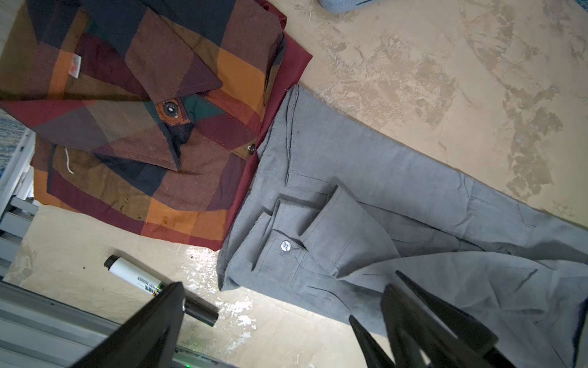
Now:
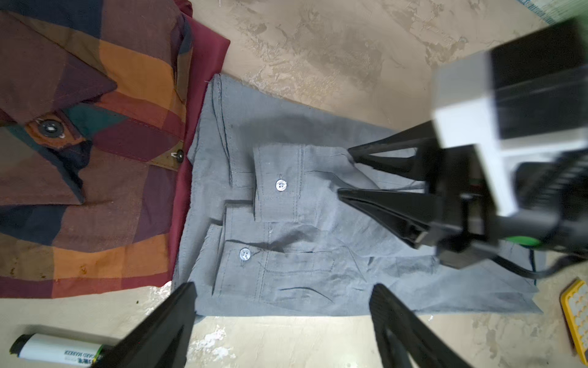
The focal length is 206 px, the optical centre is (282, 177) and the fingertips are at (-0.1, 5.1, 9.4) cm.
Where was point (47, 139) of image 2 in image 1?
[167, 116]
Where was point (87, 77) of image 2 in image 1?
[204, 75]
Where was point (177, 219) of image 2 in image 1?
[237, 200]
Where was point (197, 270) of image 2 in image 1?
[243, 246]
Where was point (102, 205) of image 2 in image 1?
[192, 175]
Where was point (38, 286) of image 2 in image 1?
[134, 223]
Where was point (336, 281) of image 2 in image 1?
[358, 294]
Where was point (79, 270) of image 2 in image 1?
[162, 219]
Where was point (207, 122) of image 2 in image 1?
[279, 125]
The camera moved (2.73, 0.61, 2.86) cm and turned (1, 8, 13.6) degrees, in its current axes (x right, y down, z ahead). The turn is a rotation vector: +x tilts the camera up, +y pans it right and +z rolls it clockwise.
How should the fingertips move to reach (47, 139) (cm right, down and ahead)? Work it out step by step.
In image 1: (167, 116)
Lens distortion: small
Corrected for the turn = (167, 116) rotated by (-1, -8, -13.6) degrees = (114, 149)
Disparity in x = 114 - 47 = 67 px
Pixels from centre = 114 - 282 = -168 px
Depth = (focal length × move right - pixels from centre × move ahead) / disparity = (206 × 2.73 - (-168) × 2.86) / 67 = (562.38 - (-480.48)) / 67 = 1042.86 / 67 = 15.6 cm
Right of the camera ≈ -17.8 cm
Down from the camera ≈ -2.7 cm
Offset = (right, down, depth) - fingertips = (-17.8, -2.7, 15.6) - (-0.1, 5.1, 9.4) = (-17.7, -7.8, 6.2) cm
If I closed now, would that point be between the fingertips? no
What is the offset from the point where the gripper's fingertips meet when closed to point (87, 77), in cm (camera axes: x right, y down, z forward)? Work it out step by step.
In image 1: (204, 75)
Lens distortion: small
Corrected for the turn = (204, 75) rotated by (-1, -8, -13.6) degrees = (146, 98)
Disparity in x = 146 - 87 = 59 px
Pixels from centre = 146 - 282 = -136 px
Depth = (focal length × move right - pixels from centre × move ahead) / disparity = (206 × 2.73 - (-136) × 2.86) / 59 = (562.38 - (-388.96)) / 59 = 951.34 / 59 = 16.1 cm
Right of the camera ≈ -15.3 cm
Down from the camera ≈ -7.4 cm
Offset = (right, down, depth) - fingertips = (-15.3, -7.4, 16.1) - (-0.1, 5.1, 9.4) = (-15.2, -12.5, 6.7) cm
If I closed now, would that point be between the fingertips? no
